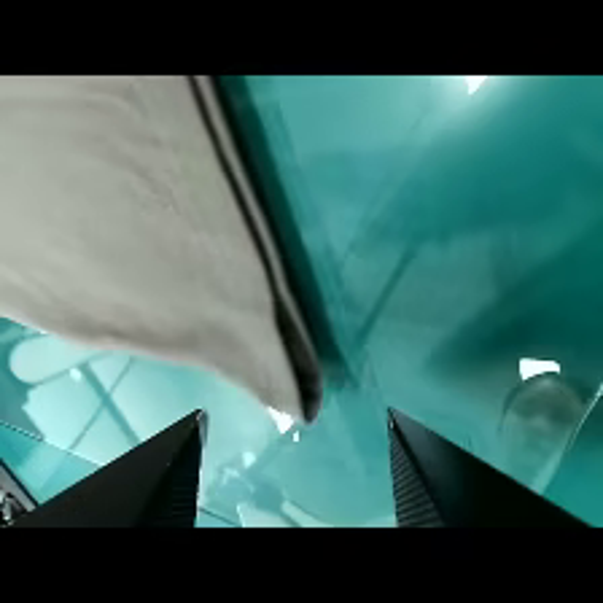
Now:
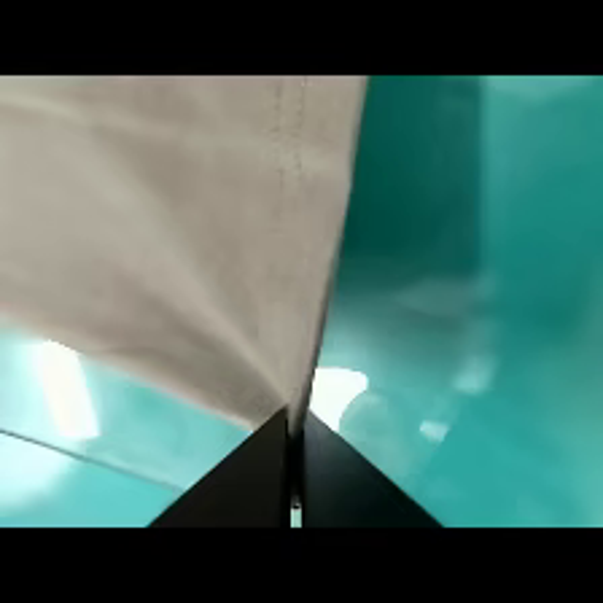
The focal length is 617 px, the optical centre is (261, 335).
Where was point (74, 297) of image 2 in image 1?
[144, 371]
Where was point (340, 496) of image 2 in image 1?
on the gripper
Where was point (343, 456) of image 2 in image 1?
on the gripper
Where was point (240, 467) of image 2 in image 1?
on the gripper
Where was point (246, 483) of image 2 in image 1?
on the gripper
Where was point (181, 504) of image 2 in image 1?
on the gripper
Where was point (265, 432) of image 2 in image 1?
on the gripper
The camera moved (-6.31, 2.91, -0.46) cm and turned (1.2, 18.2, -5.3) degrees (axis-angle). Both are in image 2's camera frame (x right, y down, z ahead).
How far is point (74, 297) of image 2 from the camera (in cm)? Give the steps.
Match in image 1: (144, 371)
Lens distortion: small
Without the rotation = (144, 371) rotated by (-1.2, -18.2, 5.3) degrees = (-84, 367)
Disparity in x = -84 - 74 = -158 px
Pixels from centre = -84 - 261 = -345 px
Depth = (focal length * move right - pixels from centre * move ahead) / disparity = (617 * (-6.31) - (-345) * (-0.46)) / (-158) = (-3893.27 - 158.7) / (-158) = -4051.97 / (-158) = 25.6 cm
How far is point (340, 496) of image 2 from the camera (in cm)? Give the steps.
Match in image 1: it moves with the camera, so can't triangulate
Depth: about 11.5 cm
